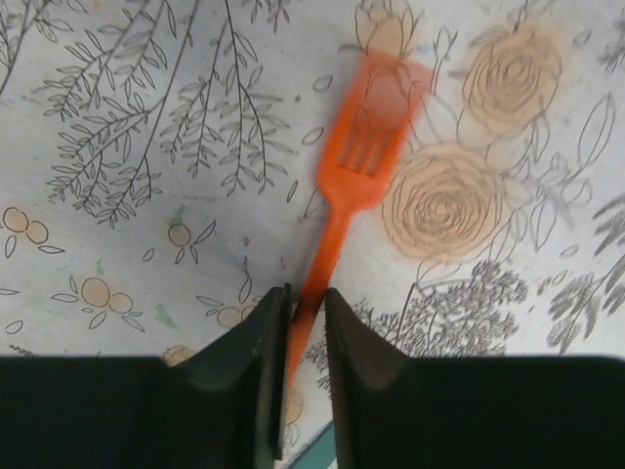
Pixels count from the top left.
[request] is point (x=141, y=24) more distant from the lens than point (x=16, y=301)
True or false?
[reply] False
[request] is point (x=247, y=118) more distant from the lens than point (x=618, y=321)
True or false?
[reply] False
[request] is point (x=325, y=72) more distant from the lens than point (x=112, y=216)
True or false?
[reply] False
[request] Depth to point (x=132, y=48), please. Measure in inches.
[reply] Around 4.8in
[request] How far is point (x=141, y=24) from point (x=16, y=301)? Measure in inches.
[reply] Around 4.5in
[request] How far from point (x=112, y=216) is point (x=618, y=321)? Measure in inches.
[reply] Around 7.2in
